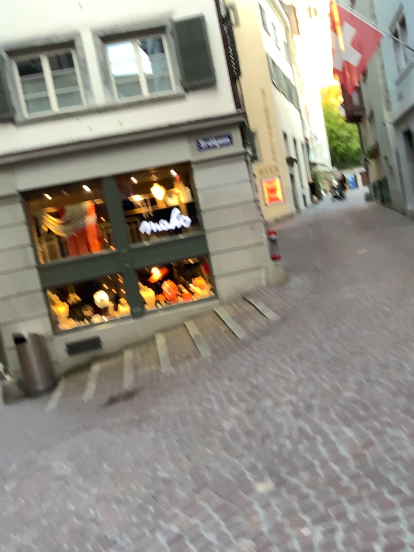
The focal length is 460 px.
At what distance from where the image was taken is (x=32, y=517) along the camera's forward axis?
342cm

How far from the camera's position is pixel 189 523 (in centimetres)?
266

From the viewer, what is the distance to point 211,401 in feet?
15.7

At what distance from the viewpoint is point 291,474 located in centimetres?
286

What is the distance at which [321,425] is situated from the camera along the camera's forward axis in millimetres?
3412

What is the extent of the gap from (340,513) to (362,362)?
7.50ft

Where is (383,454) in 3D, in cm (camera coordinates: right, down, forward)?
(106, 110, 275)

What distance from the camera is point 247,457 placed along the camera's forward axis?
129 inches

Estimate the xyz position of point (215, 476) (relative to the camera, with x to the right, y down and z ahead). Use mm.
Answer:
(66, 1400, 3133)

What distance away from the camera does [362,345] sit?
16.2 ft

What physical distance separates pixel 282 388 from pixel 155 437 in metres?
1.28

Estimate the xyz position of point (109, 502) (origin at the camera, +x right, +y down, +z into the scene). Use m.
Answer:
(-0.67, 1.63, 3.25)

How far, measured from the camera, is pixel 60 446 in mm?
4742

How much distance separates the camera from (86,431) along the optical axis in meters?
4.97
